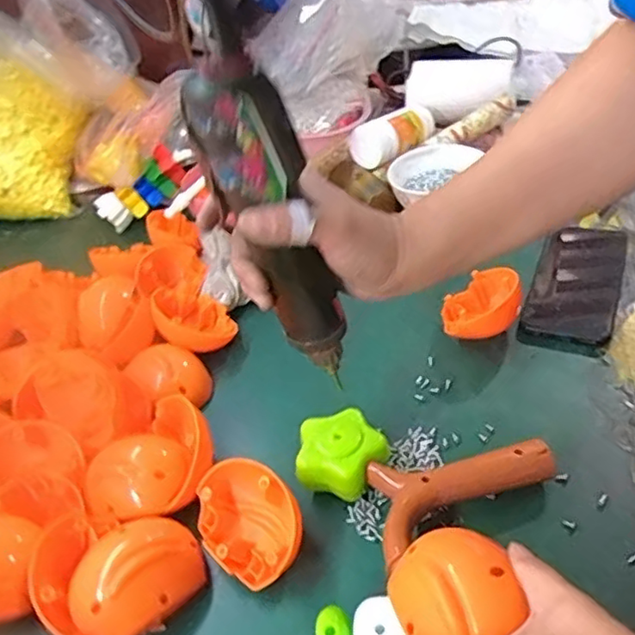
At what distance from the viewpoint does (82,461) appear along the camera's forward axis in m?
0.48

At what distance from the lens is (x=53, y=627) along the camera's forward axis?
1.245 feet

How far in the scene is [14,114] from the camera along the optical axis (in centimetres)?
84.2

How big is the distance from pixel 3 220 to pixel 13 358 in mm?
333

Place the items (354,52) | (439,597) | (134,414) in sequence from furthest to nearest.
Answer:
1. (354,52)
2. (134,414)
3. (439,597)

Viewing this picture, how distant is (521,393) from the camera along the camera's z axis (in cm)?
51.5

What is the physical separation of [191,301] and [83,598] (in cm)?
31.6

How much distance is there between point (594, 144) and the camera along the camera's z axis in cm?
35.4

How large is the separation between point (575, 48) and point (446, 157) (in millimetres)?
282

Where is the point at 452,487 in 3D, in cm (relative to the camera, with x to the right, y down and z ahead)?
(9.2, 11.6, 41.7)

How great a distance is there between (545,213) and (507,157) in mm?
41

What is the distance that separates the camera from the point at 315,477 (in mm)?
442

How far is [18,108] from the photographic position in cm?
84.5

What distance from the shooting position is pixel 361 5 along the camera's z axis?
2.449 ft

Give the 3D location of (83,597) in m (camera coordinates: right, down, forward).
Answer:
(-0.148, 0.177, 0.384)

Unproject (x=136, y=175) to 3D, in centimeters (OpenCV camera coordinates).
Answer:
(-23.7, -18.6, 81.1)

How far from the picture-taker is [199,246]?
710 mm

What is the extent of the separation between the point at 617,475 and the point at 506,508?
0.279ft

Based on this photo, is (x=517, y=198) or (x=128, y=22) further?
(x=128, y=22)

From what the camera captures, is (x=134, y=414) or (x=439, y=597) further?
(x=134, y=414)

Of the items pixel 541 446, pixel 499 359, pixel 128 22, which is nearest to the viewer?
pixel 541 446

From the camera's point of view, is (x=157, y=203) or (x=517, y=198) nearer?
(x=517, y=198)

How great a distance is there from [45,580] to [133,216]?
528 millimetres
